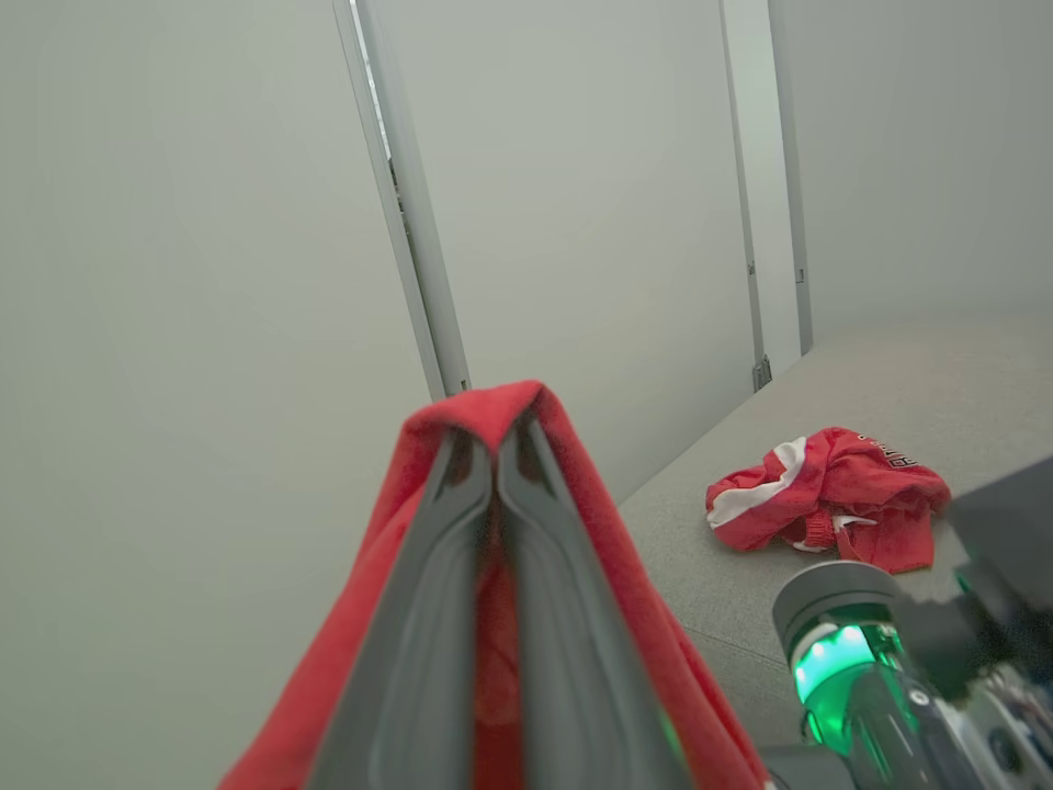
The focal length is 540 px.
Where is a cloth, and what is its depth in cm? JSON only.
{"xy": [837, 492], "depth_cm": 44.7}
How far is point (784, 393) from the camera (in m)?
0.868
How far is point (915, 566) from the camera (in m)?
0.423
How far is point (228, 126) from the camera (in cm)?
54.9
